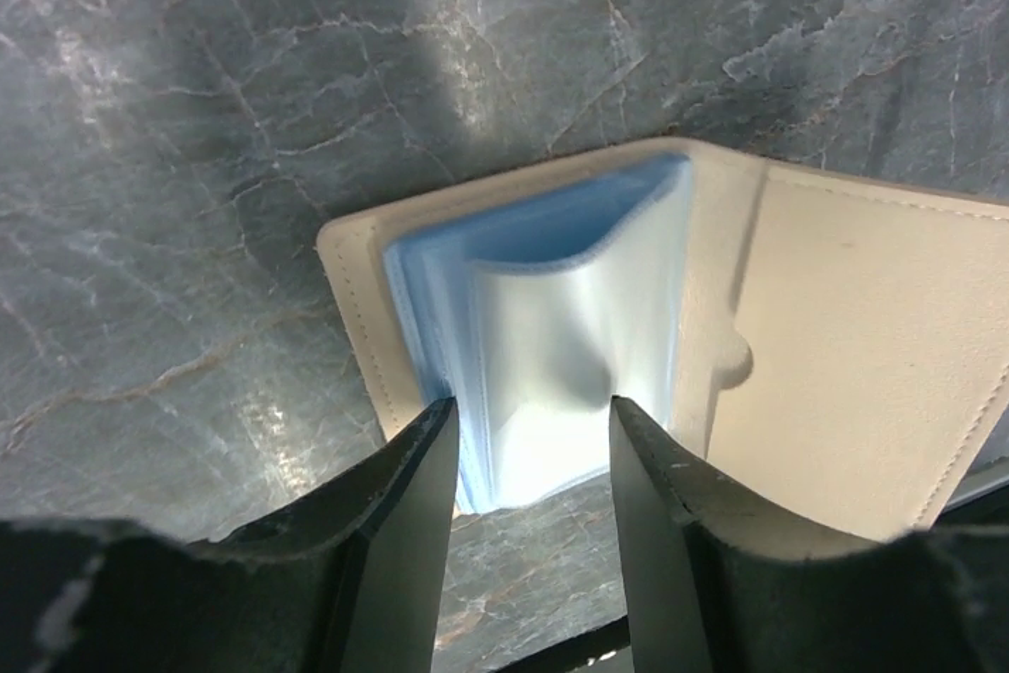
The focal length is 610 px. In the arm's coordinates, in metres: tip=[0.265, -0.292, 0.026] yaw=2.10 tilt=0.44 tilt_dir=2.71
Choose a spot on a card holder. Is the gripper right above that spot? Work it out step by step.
Card holder: pixel (724, 348)
Where the gripper would land: (528, 404)
Offset right in the picture ~ 0.058 m
Offset up in the picture ~ 0.001 m
Picture right, in the arm's axes = (cos(yaw), sin(yaw)) = (cos(2.10), sin(2.10)) = (-0.505, 0.863)
Picture up, in the arm's axes = (-sin(yaw), cos(yaw)) = (-0.863, -0.505)
Move = offset right * picture right + offset up * picture up = 0.058 * (-0.505, 0.863) + 0.001 * (-0.863, -0.505) = (-0.030, 0.050) m
New position = tip + move = (0.265, -0.292) + (-0.030, 0.050) = (0.235, -0.242) m
Distance to move = sqrt((-0.030)**2 + 0.050**2) = 0.058 m
Lined up (within 0.02 m)? 0.058 >= 0.02, so no
